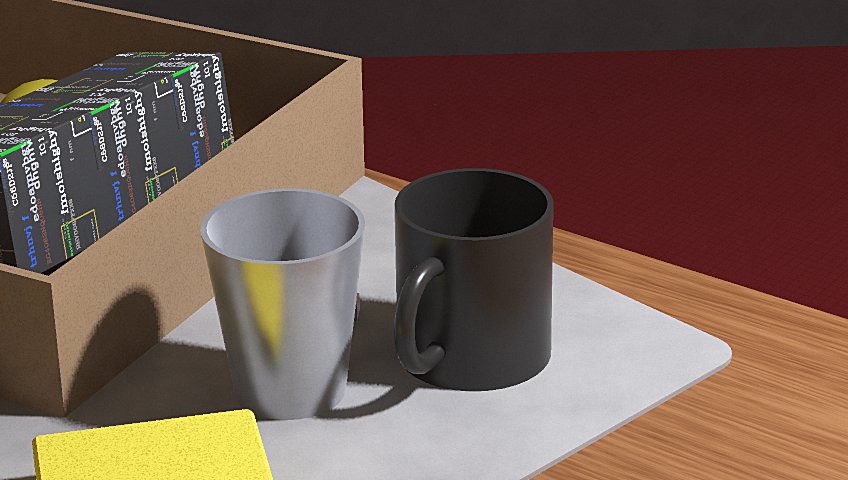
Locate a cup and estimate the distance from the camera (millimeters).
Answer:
(286,301), 1067 millimeters

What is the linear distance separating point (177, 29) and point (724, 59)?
2.371 metres

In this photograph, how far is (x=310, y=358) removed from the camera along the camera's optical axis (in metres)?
1.090

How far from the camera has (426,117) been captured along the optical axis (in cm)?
346.0

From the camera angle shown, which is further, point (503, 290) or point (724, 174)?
point (724, 174)

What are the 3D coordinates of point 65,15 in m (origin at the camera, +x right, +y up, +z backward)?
(-0.220, 0.138, -1.397)

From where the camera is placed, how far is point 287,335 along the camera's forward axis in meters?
1.079

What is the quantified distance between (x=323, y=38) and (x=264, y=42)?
2326 millimetres

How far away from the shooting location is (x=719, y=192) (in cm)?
322.3

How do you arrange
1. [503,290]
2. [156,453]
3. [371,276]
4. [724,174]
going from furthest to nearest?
[724,174] > [371,276] > [503,290] > [156,453]

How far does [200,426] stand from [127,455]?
0.039 meters

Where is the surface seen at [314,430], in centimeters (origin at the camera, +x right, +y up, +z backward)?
(-5.3, -9.2, -110.0)

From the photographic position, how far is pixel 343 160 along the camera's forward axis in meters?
1.318

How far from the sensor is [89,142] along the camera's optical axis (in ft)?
3.883

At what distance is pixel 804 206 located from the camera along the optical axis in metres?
3.181

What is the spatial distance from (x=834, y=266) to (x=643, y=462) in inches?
78.70

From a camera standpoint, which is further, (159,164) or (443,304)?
(159,164)

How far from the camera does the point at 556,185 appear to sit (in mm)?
3249
